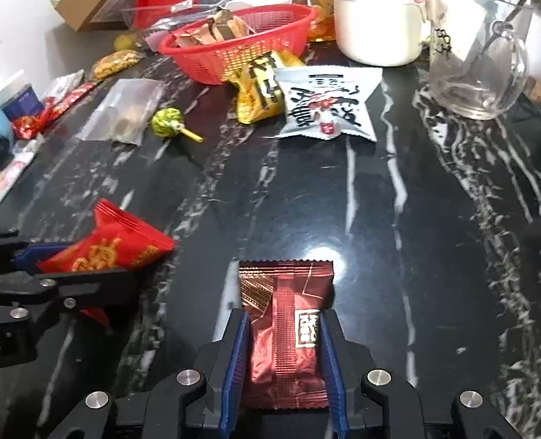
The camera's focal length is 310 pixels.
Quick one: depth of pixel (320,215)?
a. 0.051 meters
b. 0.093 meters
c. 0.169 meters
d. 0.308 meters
c
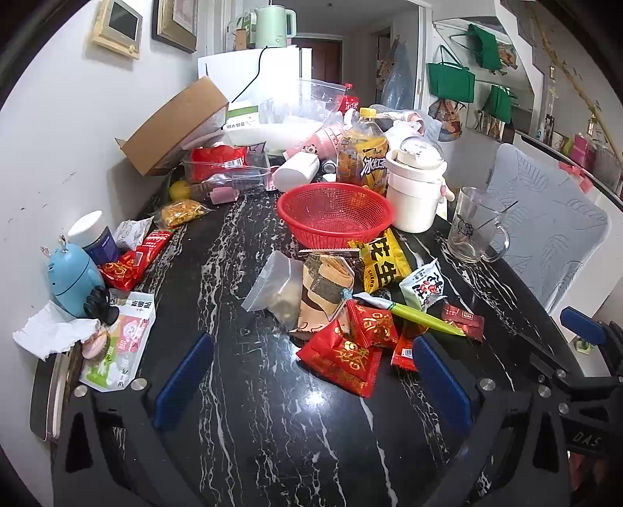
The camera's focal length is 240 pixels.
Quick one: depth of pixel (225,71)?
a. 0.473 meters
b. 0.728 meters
b
